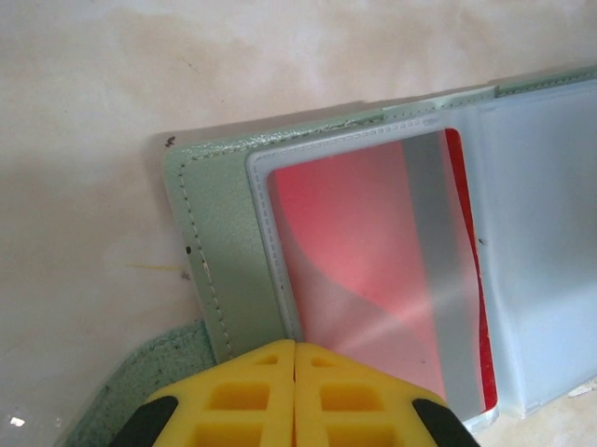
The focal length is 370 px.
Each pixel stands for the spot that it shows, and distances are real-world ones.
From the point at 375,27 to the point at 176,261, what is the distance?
8.2 cm

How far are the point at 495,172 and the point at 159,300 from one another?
0.328ft

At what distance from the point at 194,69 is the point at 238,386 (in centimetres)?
7.1

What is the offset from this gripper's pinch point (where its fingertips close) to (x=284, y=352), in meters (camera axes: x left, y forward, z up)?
(0.003, -0.011, 0.006)

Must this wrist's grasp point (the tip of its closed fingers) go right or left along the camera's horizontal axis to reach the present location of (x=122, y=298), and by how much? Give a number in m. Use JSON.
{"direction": "left", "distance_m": 0.040}

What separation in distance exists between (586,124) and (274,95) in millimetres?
104

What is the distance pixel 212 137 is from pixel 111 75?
25 millimetres

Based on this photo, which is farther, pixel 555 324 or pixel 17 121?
pixel 555 324

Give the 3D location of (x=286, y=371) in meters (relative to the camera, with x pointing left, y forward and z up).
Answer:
(0.001, 0.074, -0.029)

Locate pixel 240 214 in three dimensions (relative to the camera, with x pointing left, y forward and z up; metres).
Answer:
(0.013, 0.089, 0.003)

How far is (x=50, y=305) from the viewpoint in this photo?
8.0 cm

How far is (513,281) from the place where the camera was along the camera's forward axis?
0.11 meters

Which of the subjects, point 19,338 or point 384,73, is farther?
point 384,73

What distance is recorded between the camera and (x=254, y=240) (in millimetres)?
90

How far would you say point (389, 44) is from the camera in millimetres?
102

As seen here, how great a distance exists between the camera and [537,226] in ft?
0.38

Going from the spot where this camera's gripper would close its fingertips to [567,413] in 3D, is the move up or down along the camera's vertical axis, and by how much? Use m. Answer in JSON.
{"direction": "down", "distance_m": 0.036}

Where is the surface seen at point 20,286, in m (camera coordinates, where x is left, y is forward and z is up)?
(0.058, 0.078, -0.013)

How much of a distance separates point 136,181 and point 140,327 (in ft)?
0.11

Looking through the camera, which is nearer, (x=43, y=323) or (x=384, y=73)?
(x=43, y=323)

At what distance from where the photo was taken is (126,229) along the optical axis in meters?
0.08

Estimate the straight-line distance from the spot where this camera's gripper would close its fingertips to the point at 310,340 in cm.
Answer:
0.6

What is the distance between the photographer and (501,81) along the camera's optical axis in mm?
116

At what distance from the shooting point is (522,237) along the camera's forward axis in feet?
0.37

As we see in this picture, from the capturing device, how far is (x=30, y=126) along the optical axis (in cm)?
7.6
